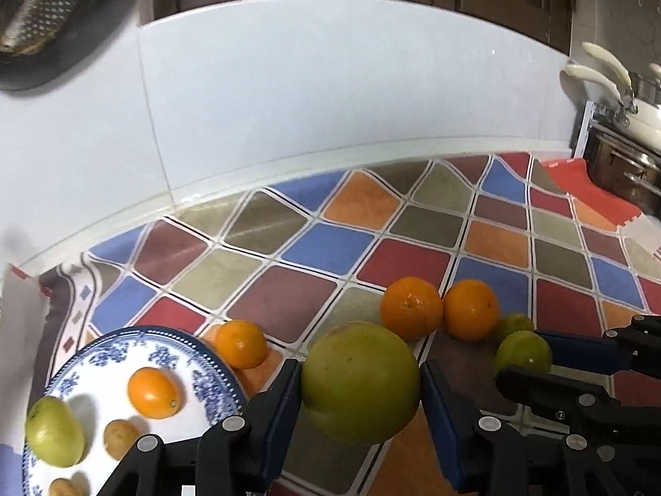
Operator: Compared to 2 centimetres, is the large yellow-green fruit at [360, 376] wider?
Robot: Yes
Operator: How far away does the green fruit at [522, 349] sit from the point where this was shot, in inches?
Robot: Measured from the camera, the green fruit at [522, 349] is 5.2 inches away.
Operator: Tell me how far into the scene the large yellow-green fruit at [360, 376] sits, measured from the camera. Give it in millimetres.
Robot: The z-distance from the camera to the large yellow-green fruit at [360, 376] is 102 millimetres.
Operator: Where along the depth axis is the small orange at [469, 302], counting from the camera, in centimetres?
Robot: The small orange at [469, 302] is at a depth of 18.4 centimetres.
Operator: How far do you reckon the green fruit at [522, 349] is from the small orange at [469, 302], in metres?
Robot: Measured in 3D, the distance from the green fruit at [522, 349] to the small orange at [469, 302] is 0.057 metres.
